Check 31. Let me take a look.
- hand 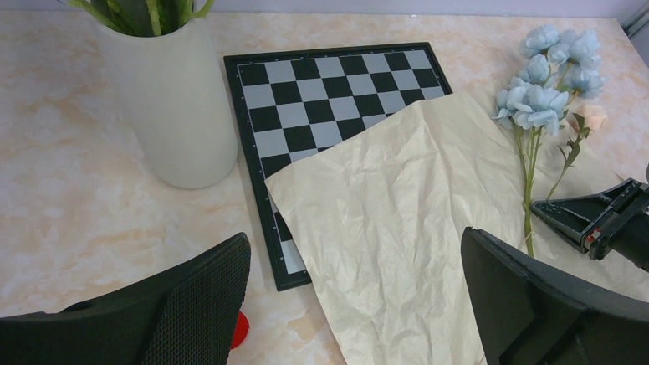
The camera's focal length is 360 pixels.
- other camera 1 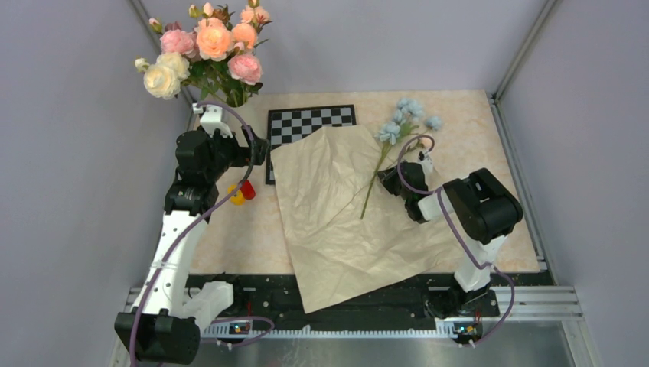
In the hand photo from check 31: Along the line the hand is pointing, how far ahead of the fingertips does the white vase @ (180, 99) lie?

16.0 cm

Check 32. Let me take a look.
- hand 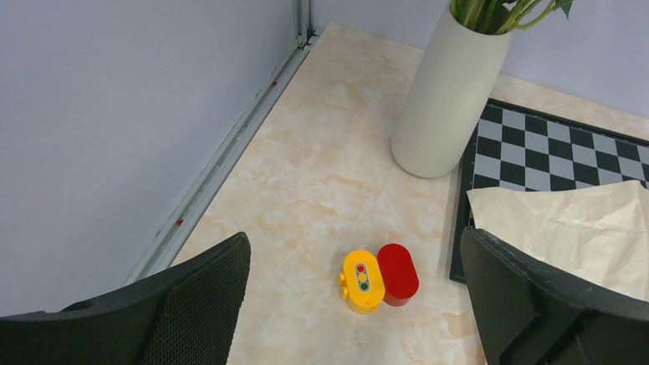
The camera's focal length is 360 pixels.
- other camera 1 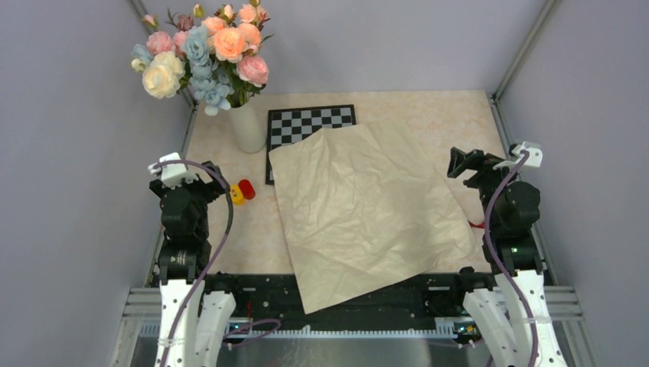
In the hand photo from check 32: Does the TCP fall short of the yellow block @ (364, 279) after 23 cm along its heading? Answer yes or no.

No

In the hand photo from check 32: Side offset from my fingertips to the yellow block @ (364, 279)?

Right by 0.4 cm

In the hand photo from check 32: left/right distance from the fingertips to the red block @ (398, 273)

Right by 4.1 cm

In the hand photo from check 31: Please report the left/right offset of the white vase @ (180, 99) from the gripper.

Left by 14.4 cm

